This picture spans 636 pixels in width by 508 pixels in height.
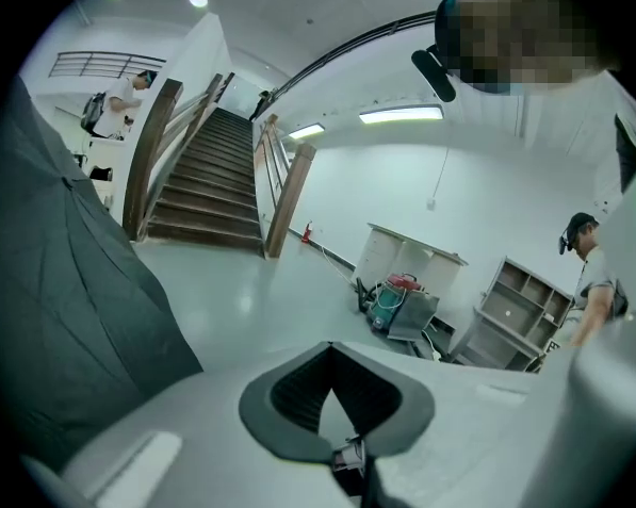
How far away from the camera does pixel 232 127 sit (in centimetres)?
306.2

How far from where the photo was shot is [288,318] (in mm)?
898

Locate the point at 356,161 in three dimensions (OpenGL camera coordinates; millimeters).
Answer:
(660, 1656, -2629)

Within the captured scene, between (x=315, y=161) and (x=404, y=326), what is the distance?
3.702 meters

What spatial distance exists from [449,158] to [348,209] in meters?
1.652

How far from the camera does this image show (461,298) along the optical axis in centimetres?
133.2

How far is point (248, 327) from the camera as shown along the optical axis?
2.351 feet

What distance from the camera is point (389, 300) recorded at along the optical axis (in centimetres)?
103.0

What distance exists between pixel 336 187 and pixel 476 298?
274.1cm

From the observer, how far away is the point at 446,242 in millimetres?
1532

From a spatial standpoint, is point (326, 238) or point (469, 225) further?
point (326, 238)

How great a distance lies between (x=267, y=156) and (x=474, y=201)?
308.9 centimetres

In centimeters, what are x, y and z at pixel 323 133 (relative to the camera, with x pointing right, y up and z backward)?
(9.3, 287.2, -339.2)

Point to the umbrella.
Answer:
[60, 308]

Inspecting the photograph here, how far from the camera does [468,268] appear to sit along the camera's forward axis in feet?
4.352

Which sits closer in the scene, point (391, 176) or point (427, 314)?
point (427, 314)

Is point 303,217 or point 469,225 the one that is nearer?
point 469,225

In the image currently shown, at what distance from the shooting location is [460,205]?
143.3cm
